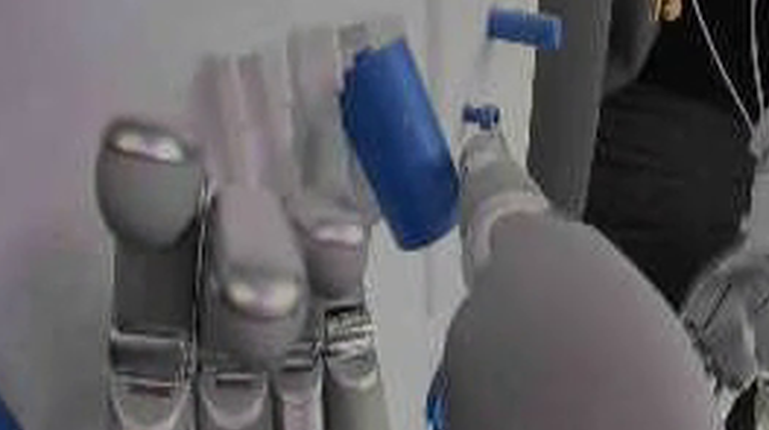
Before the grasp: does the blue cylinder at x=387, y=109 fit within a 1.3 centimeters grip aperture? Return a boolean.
False
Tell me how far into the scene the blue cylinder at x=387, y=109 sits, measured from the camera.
130 millimeters
